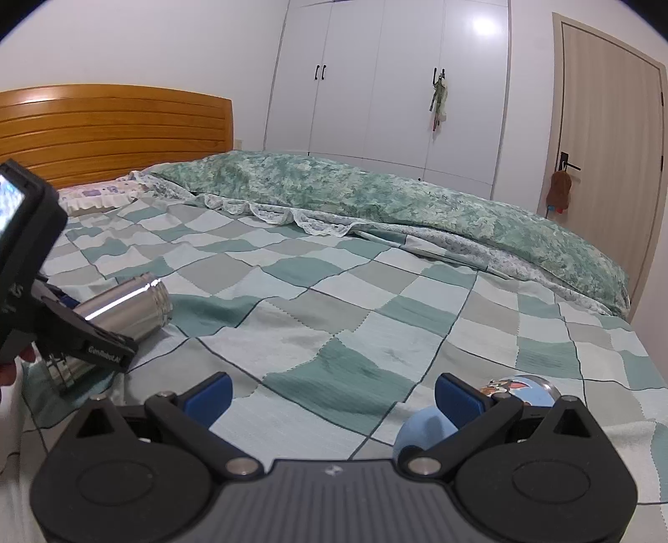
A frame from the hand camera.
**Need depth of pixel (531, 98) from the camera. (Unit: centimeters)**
128.0 centimeters

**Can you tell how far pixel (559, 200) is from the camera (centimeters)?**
139.3 centimeters

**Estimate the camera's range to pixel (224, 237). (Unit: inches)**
24.9 inches

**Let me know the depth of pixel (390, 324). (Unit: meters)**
0.377 meters

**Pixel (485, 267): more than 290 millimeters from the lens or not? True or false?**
true

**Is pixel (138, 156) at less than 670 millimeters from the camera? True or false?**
false

